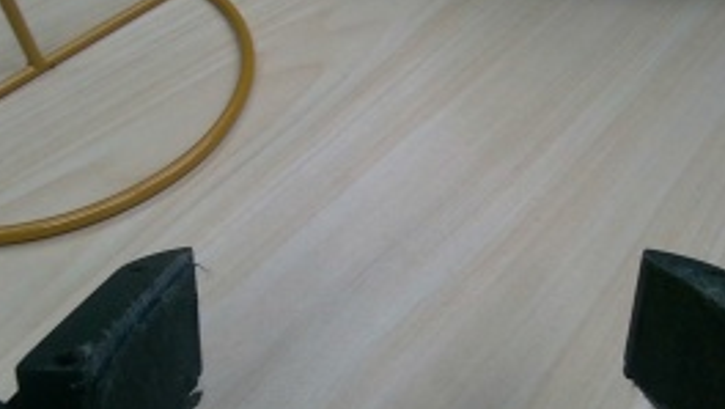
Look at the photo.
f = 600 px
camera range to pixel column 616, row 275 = 7 inches.
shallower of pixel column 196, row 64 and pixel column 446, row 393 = Pixel column 446, row 393.
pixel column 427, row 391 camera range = 6 inches.
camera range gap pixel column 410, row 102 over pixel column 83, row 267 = 2 inches.
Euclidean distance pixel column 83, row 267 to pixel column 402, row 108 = 5 inches.
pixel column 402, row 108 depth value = 9 inches.
